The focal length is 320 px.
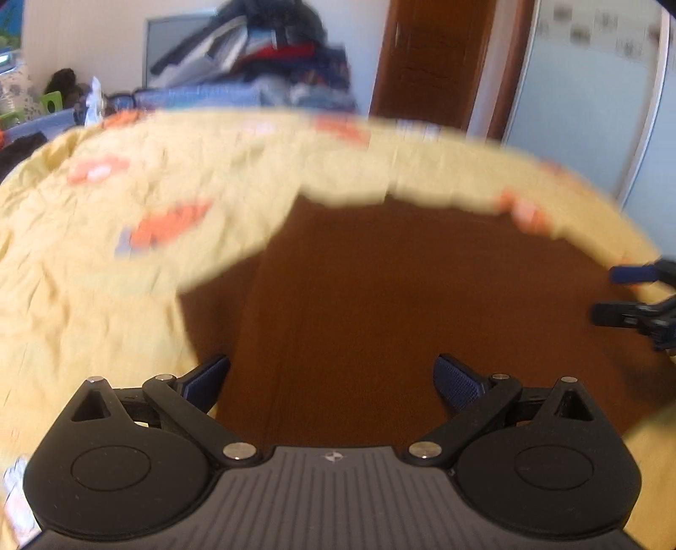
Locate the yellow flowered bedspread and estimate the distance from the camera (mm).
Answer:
(106, 262), 194 mm

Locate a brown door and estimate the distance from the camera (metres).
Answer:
(431, 59), 1.840 metres

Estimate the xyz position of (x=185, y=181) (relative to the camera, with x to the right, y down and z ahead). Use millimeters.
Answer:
(-159, -104, 297)

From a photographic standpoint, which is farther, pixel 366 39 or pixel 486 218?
pixel 366 39

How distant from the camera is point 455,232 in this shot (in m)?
0.277

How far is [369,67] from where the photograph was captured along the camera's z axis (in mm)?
1868

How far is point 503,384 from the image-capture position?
0.086m

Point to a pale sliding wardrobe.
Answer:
(583, 106)

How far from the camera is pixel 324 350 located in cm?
16.5

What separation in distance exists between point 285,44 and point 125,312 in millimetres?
1764

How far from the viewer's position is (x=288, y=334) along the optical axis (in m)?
0.169

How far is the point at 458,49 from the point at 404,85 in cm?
56.0

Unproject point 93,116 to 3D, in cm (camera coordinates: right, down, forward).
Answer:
(-51.7, -34.7, 45.4)

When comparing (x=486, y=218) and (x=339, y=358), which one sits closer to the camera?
(x=339, y=358)

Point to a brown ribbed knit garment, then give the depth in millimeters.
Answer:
(402, 305), 200 millimeters

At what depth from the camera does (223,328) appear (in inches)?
6.76

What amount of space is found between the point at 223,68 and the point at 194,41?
1.280 feet

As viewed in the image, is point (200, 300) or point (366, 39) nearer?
point (200, 300)

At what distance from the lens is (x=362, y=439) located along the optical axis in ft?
0.425

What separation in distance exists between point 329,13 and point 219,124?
188.9cm

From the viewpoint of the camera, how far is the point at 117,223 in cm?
23.0
